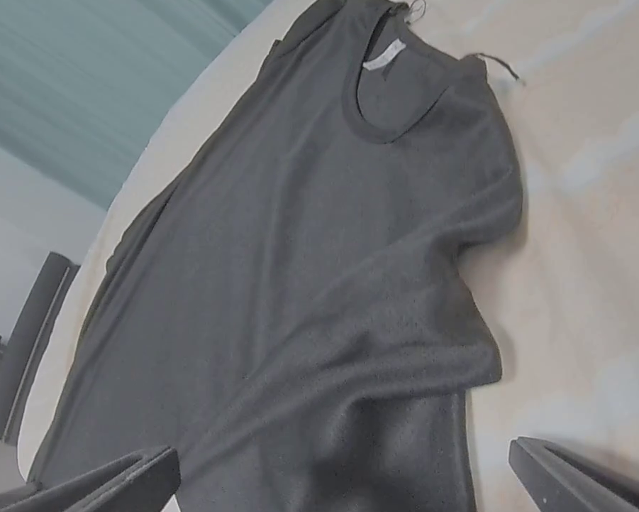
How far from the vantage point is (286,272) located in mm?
202

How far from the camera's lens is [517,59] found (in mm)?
165

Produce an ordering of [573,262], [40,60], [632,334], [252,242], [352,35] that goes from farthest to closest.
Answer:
[40,60], [352,35], [252,242], [573,262], [632,334]

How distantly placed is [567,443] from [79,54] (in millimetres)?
2301

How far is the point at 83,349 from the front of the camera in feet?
1.555

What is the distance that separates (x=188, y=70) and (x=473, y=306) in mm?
2008

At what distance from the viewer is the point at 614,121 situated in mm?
111

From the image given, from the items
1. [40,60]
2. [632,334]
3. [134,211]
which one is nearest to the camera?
[632,334]

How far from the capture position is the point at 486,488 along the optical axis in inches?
3.44

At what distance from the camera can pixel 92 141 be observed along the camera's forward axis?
6.733 ft

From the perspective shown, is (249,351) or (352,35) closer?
(249,351)

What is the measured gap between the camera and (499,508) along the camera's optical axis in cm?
8.2

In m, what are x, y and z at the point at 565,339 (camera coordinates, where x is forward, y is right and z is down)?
(0.092, 0.071, 0.024)

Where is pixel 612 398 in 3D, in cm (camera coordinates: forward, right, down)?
(7.6, 7.7, 3.7)

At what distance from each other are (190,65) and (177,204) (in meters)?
1.610

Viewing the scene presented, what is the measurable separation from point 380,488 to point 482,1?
0.291 m

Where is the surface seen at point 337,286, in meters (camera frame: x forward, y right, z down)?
(0.157, 0.008, 0.013)

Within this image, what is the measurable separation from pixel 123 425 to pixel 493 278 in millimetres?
310

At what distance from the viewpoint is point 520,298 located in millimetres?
109

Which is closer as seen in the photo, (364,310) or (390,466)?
(390,466)

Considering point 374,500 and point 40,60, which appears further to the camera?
point 40,60

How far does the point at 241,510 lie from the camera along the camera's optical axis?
13.7 cm

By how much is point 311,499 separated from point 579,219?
0.433 ft
